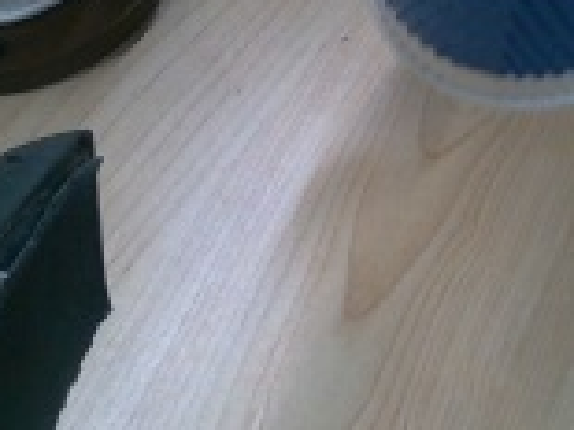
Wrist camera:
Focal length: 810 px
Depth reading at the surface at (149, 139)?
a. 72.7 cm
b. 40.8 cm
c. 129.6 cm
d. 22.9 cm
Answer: d
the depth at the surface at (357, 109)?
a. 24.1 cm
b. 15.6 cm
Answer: a
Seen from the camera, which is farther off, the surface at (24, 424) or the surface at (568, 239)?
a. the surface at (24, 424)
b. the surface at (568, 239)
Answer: b
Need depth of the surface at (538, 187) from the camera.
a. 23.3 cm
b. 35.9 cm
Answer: a
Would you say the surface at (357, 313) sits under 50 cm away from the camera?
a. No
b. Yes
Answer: b
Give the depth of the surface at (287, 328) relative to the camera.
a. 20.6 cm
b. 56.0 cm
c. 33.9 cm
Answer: a
